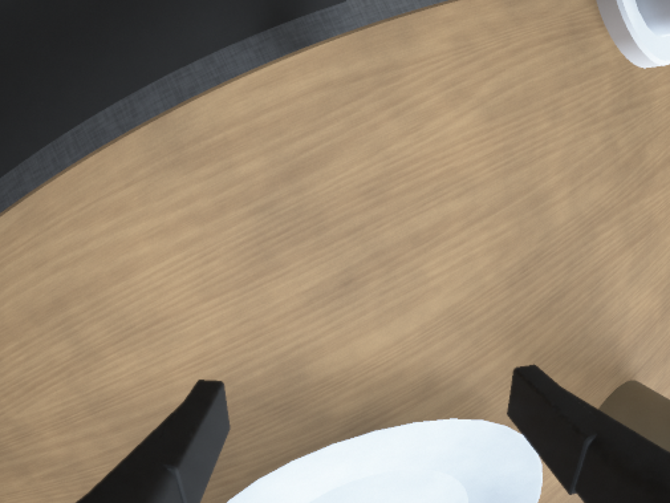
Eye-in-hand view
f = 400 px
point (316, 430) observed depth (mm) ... 203
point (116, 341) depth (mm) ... 169
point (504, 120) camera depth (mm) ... 189
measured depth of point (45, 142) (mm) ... 699
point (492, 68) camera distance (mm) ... 182
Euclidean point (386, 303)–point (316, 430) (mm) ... 80
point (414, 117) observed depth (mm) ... 178
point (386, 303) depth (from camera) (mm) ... 195
